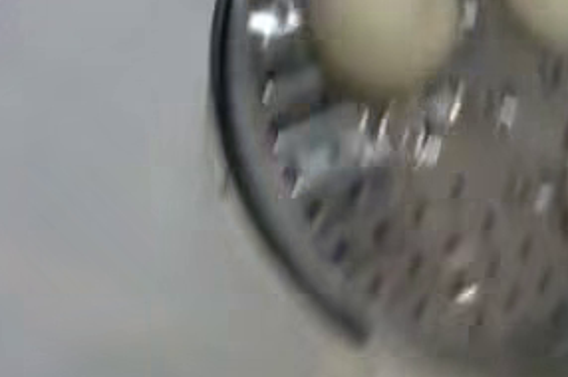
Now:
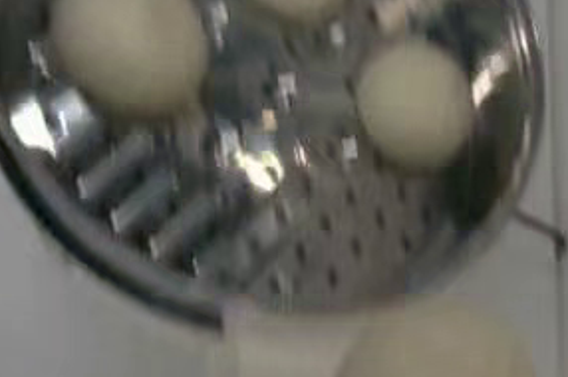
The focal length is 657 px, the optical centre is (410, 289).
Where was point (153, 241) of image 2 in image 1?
[322, 215]
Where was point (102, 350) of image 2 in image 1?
[208, 284]
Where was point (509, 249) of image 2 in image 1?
out of view
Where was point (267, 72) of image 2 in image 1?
[496, 90]
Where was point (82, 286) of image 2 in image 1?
[214, 214]
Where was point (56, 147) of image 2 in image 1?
[271, 88]
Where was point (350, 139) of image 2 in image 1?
[548, 188]
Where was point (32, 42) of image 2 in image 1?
out of view
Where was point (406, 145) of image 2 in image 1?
out of view
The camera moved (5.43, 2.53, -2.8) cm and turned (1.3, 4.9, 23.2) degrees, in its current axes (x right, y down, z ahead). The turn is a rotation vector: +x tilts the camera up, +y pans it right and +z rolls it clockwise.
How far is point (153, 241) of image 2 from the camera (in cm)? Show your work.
Same point in image 1: (322, 215)
Lens distortion: small
Without the rotation = (322, 215) rotated by (-1.3, -4.9, -23.2) degrees = (246, 281)
Parallax in x = 246 - 153 = 93 px
Pixels from centre = 246 - 410 = -164 px
Depth = (focal length * move right - pixels from centre * move ahead) / parallax = (657 * 5.43 - (-164) * (-2.8)) / 93 = (3567.51 - 459.2) / 93 = 3108.31 / 93 = 33.4 cm
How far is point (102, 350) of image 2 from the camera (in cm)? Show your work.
Same point in image 1: (208, 284)
Lens distortion: small
Without the rotation = (208, 284) rotated by (-1.3, -4.9, -23.2) degrees = (164, 393)
Parallax in x = 164 - 102 = 62 px
Pixels from centre = 164 - 410 = -246 px
Depth = (focal length * move right - pixels from centre * move ahead) / parallax = (657 * 5.43 - (-246) * (-2.8)) / 62 = (3567.51 - 688.8) / 62 = 2878.71 / 62 = 46.4 cm
